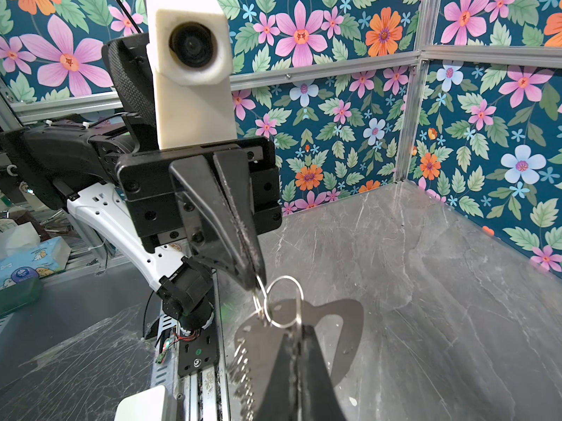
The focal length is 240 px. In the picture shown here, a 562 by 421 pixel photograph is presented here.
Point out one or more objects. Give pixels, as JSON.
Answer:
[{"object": "light key", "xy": [253, 337]}]

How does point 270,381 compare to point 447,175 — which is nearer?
point 270,381

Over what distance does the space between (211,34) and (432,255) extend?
0.646 meters

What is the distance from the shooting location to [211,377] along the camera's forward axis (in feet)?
1.442

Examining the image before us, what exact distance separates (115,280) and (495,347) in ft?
2.771

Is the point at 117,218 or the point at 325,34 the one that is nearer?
the point at 117,218

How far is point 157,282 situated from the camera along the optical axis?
0.421 metres

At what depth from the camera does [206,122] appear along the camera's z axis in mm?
157

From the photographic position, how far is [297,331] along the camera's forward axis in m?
0.085

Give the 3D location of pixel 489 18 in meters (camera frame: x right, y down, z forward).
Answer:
(0.485, -0.421, 0.501)

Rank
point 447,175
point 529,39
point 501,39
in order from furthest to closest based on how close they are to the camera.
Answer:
1. point 447,175
2. point 501,39
3. point 529,39

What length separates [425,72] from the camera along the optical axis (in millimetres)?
697

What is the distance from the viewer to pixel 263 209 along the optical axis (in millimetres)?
186

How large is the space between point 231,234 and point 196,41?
0.091 meters

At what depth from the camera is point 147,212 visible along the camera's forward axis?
0.157 metres

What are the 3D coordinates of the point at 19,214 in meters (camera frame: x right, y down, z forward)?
(-0.692, 0.008, 0.690)

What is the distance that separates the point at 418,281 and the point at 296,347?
551 mm

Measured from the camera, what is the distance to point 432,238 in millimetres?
617
